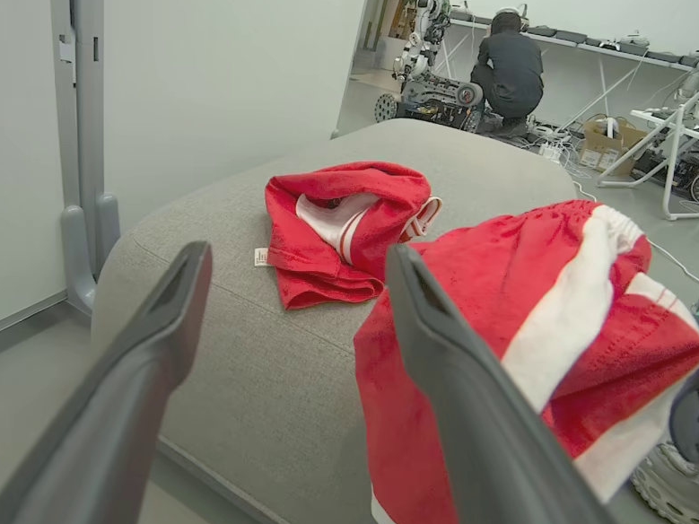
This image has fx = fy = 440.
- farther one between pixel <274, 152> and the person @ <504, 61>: person @ <504, 61>
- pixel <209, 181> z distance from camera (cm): 97.1
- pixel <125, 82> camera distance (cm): 65.9
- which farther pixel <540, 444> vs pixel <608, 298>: pixel <608, 298>
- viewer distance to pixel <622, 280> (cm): 19.3
